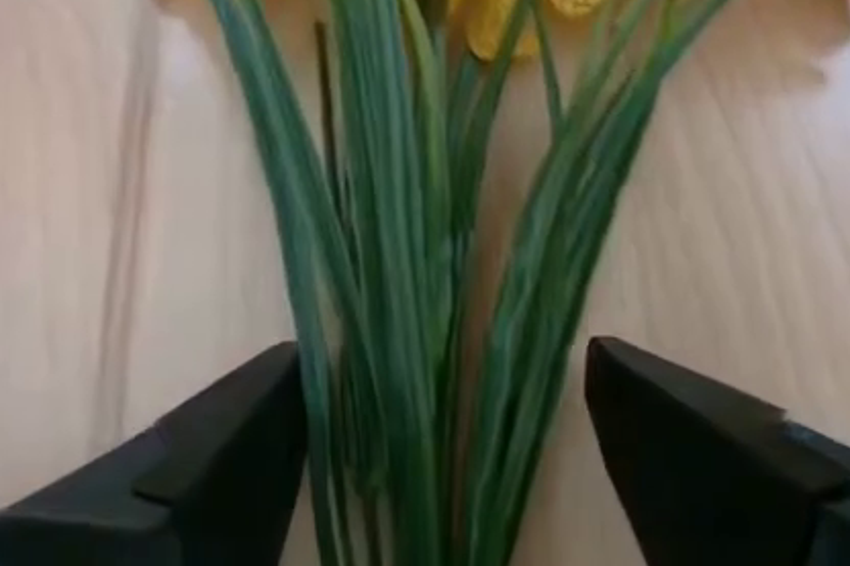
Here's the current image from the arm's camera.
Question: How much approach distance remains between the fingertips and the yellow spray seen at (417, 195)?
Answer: 1.1 cm

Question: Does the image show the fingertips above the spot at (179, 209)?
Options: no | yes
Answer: no

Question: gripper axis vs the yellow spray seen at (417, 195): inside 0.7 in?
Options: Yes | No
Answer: No

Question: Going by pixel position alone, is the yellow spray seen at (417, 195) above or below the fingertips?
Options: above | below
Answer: above

